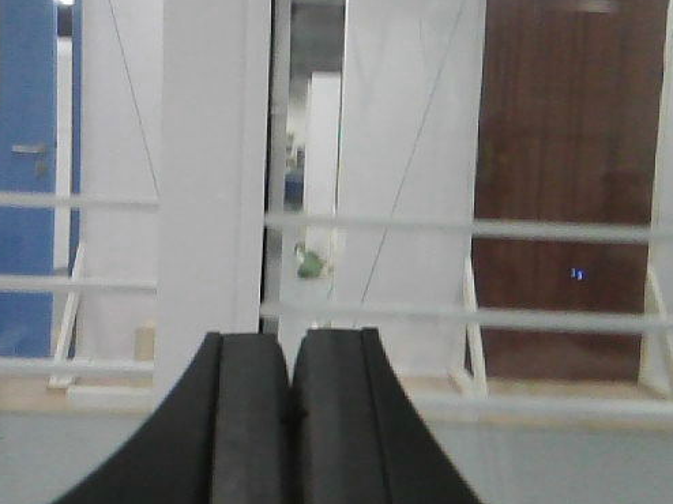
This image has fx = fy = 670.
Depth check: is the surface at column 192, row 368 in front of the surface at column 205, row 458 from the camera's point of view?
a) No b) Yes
a) No
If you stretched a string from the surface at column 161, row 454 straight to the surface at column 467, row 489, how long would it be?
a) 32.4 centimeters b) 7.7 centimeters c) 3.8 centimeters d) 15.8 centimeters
c) 3.8 centimeters
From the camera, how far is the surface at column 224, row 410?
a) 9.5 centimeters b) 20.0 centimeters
a) 9.5 centimeters
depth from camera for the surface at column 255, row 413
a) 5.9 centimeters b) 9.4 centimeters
b) 9.4 centimeters
